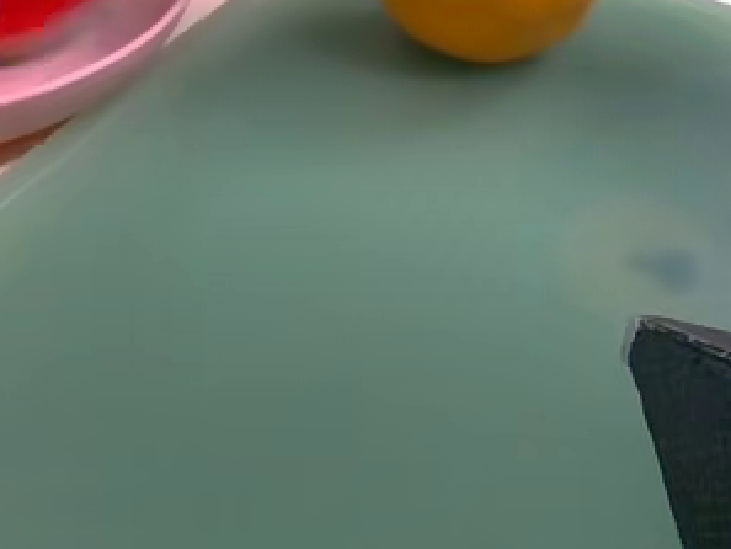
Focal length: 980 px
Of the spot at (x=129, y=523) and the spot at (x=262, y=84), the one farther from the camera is the spot at (x=262, y=84).
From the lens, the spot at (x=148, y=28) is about 27 cm away.
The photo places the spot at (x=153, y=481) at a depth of 18 cm.
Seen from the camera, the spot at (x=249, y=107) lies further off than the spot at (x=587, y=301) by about 5 cm.
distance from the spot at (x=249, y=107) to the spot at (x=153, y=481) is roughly 14 cm
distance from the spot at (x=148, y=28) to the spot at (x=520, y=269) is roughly 13 cm
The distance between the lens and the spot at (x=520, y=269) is 24 cm.
